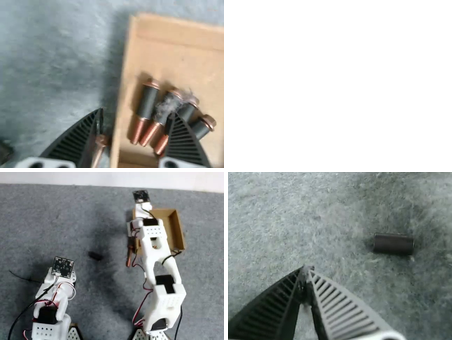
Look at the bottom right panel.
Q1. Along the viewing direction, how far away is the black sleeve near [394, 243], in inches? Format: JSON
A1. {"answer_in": 8}

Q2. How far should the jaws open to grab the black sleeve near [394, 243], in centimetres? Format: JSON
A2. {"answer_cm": 2}

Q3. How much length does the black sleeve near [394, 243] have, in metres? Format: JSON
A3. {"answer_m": 0.03}

